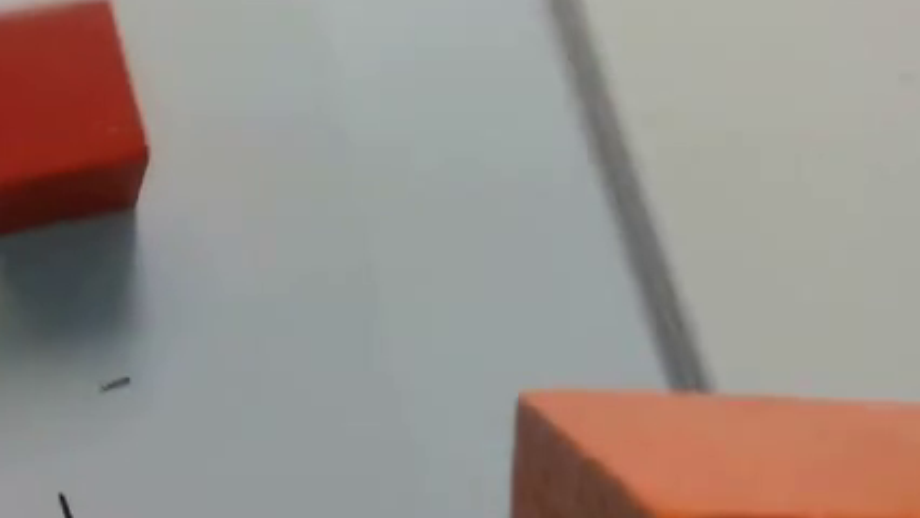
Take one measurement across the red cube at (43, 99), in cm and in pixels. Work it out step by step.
Actual size ≈ 6.7 cm
Edge pixels: (26, 9), (66, 219)
Apparent size = √((66 - 26)² + (219 - 9)²) = 214 px
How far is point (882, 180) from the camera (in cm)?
49.7
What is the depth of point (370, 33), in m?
0.452
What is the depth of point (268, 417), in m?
0.422
